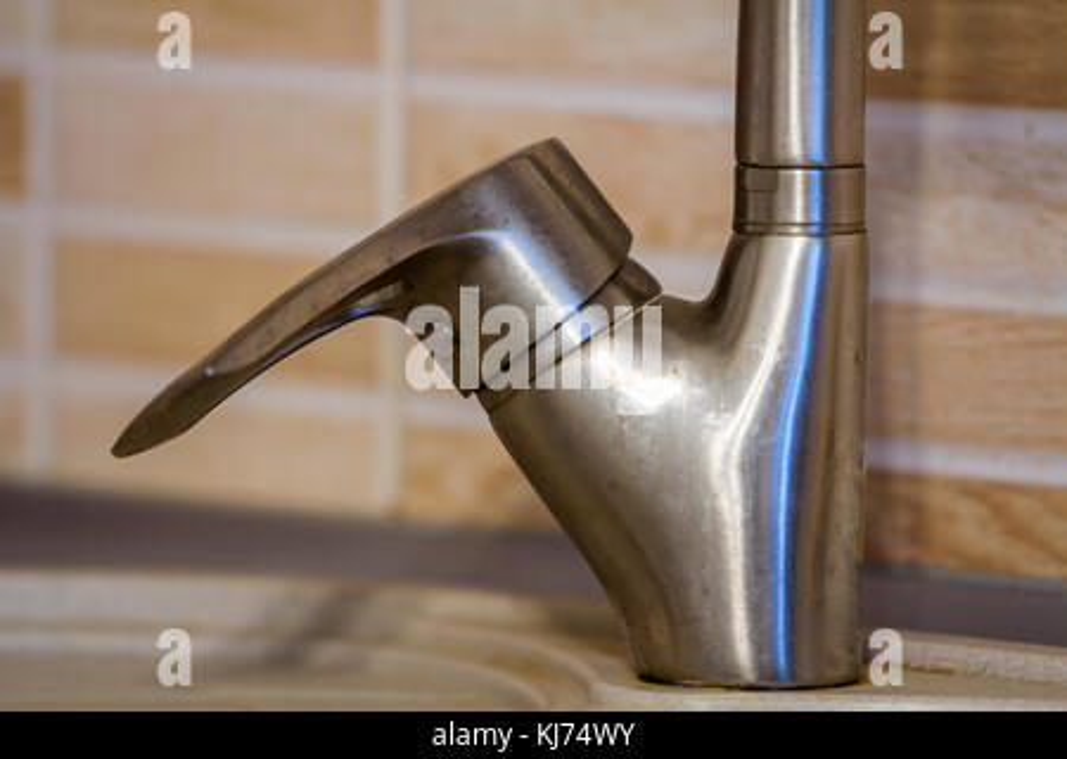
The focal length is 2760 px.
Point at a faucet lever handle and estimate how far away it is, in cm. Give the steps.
Location: (425, 264)
Edge pixels: (112, 449), (601, 198)
Apparent span = sqrt((601 - 112)^2 + (449 - 198)^2) = 550 px
True span ≈ 12.3 cm
Depth = focal length * true span / apparent span = 2760 * 12.3 / 550 = 61.7 cm
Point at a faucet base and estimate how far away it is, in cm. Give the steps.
Location: (724, 470)
Edge pixels: (700, 684), (748, 238)
Apparent span = sqrt((748 - 700)^2 + (684 - 238)^2) = 449 px
True span ≈ 10.1 cm
Depth = focal length * true span / apparent span = 2760 * 10.1 / 449 = 62.1 cm
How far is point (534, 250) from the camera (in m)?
0.617
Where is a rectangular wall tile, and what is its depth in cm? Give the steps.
Location: (226, 456)
Edge pixels: (58, 442), (373, 470)
Apparent span = sqrt((373 - 58)^2 + (470 - 442)^2) = 316 px
True span ≈ 9.2 cm
Depth = focal length * true span / apparent span = 2760 * 9.2 / 316 = 80.4 cm
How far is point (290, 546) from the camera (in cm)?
77.0
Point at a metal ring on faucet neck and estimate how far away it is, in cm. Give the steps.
Location: (797, 200)
Edge pixels: (736, 200), (861, 200)
Apparent span = 861 - 736 = 125 px
True span ≈ 2.8 cm
Depth = focal length * true span / apparent span = 2760 * 2.8 / 125 = 61.8 cm
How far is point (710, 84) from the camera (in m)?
0.741
